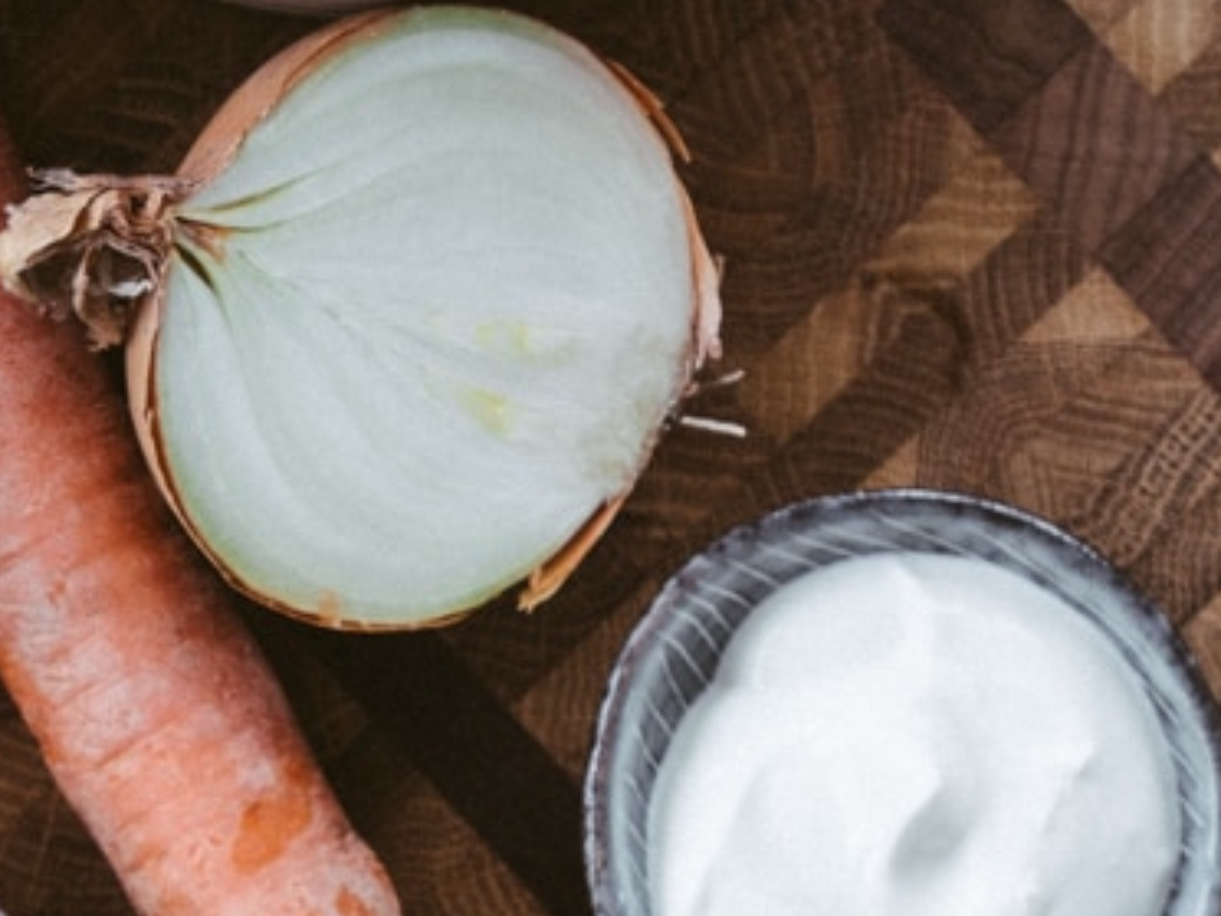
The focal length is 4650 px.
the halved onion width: 7 cm
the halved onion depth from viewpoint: 54 cm
